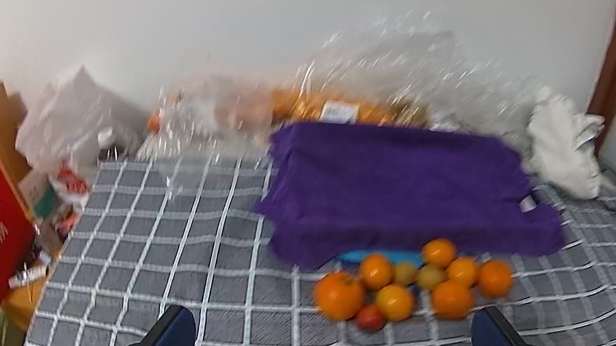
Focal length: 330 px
1.8 cm: is the orange located at (338, 293) wider than that?
[A] No [B] Yes

B

The purple cloth located at (347, 186) is how far from the camera?
[A] 28 cm [B] 41 cm

B

